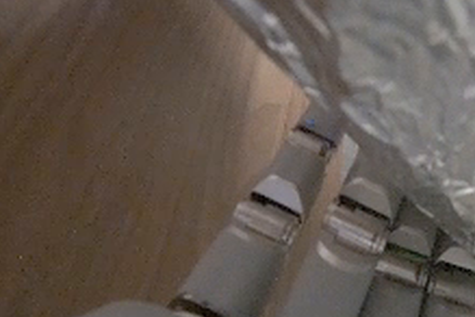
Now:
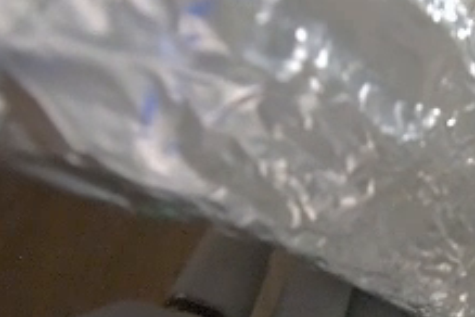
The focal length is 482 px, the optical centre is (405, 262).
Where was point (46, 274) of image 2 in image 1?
[24, 233]
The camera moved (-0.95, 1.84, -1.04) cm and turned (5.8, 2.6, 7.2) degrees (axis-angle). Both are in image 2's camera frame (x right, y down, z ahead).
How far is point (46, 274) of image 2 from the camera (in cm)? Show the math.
In image 1: (24, 233)
Lens distortion: small
Corrected for the turn = (24, 233) rotated by (-5.8, -2.6, -7.2) degrees = (-12, 333)
Disparity in y = 333 - 274 = 59 px
Pixels from centre = 333 - 262 = 71 px
Depth = (focal length · move down - pixels from centre · move ahead) / disparity = (482 · 1.84 - 71 · (-1.04)) / 59 = (886.88 - (-73.84)) / 59 = 960.72 / 59 = 16.3 cm
